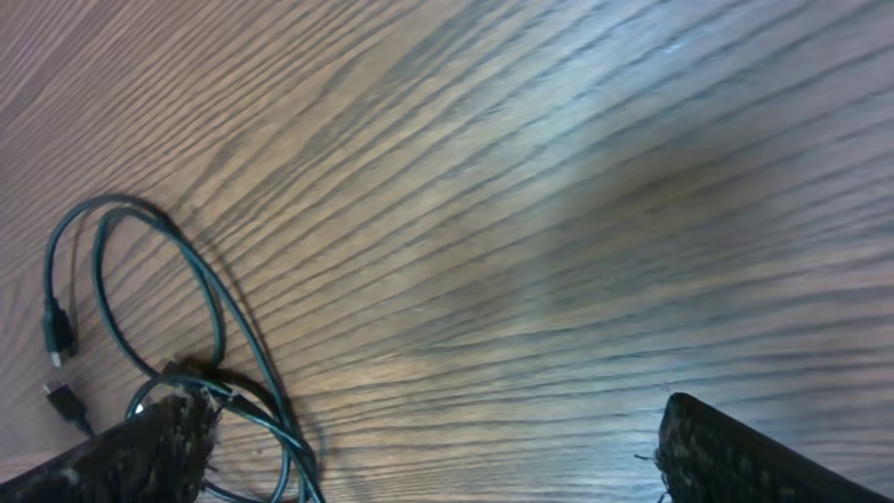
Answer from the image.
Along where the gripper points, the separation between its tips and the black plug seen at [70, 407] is 16 centimetres.
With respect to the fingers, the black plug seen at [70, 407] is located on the left.
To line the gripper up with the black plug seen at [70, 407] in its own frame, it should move 26 centimetres to the left and 16 centimetres down.
